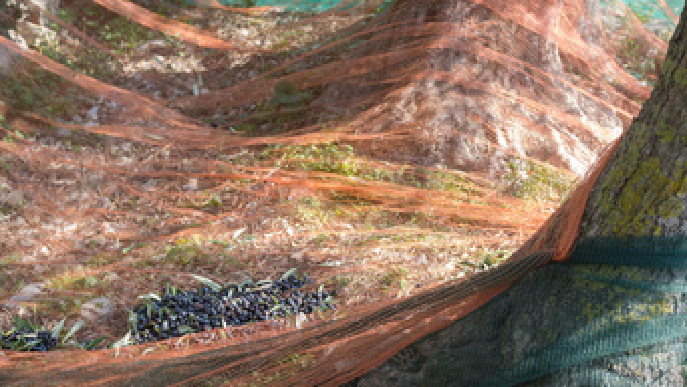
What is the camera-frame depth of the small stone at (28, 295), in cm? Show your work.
Opposite edges: (9, 305), (44, 283)
Actual size across the view: about 22.0 cm
Size in the image = sqrt((44 - 9)^2 + (305 - 283)^2) = 41 px
Focal length: about 660 px
Depth = focal length * actual size / size in the image = 660 * 22.0 / 41 = 354.1 cm
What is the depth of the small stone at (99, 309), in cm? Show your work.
Opposite edges: (79, 314), (115, 305)
Actual size across the view: about 19.2 cm
Size in the image = sqrt((115 - 79)^2 + (314 - 305)^2) = 37 px
Depth = focal length * actual size / size in the image = 660 * 19.2 / 37 = 342.5 cm
